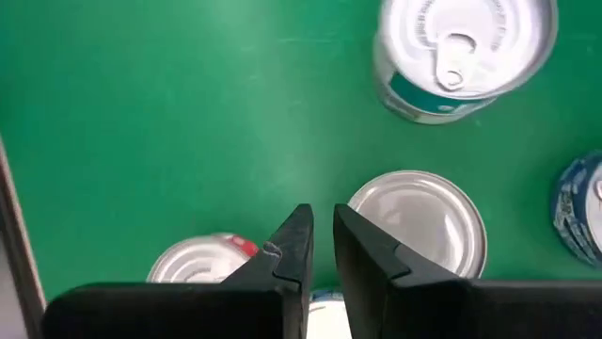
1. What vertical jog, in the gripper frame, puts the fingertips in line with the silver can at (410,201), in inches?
1.7in down
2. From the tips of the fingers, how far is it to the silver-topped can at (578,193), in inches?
6.7in
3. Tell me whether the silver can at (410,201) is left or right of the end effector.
right
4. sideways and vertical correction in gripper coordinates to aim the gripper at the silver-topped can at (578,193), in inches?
6.1in to the right and 0.9in down
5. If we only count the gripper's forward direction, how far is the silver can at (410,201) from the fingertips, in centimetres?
9.8cm
